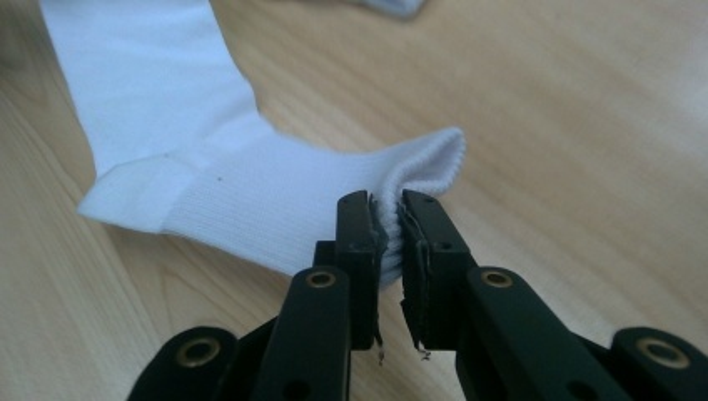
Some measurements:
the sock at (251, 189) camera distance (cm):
15.3
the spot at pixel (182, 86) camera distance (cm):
19.6
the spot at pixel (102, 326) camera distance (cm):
15.0
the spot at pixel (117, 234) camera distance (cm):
16.7
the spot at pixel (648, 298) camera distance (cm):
13.2
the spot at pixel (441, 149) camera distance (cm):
15.0
